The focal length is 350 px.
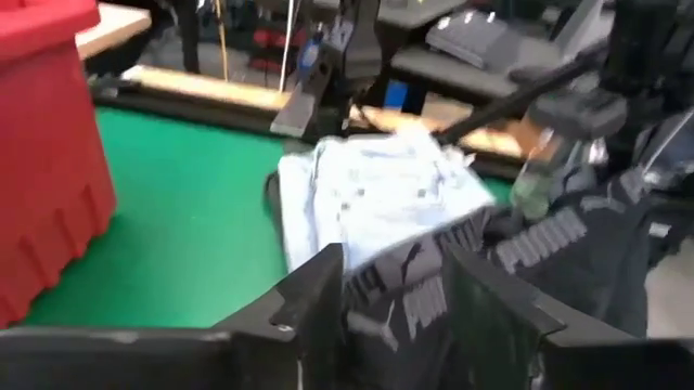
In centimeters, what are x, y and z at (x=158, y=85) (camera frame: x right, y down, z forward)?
(-32.3, -19.2, 58.8)

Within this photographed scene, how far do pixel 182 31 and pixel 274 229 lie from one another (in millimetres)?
1846

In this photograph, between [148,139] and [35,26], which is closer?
[35,26]

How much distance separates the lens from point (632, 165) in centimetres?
29.8

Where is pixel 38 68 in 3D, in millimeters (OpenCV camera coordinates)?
(-199, -83, 223)

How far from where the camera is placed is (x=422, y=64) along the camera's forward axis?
741mm

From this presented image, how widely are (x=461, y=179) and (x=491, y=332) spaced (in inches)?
13.38

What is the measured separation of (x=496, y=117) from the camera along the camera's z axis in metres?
0.482

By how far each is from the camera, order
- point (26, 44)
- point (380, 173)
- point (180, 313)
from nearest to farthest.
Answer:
point (26, 44) → point (180, 313) → point (380, 173)

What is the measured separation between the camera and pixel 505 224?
1.042 feet

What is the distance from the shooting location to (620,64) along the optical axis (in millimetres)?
250

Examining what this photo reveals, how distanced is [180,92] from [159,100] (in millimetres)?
36

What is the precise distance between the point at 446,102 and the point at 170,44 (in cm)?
217.1

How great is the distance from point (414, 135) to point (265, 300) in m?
0.411

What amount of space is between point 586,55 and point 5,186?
1.862 feet

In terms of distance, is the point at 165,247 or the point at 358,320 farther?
the point at 165,247

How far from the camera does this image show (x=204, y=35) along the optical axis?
253.5 cm

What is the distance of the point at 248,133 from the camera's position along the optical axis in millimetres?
529

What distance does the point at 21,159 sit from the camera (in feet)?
0.746

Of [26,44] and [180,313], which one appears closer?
[26,44]

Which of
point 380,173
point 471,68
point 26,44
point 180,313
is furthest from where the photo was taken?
point 471,68

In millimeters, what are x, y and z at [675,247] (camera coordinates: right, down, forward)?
(529, 79, 566)

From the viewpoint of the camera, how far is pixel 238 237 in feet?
1.218
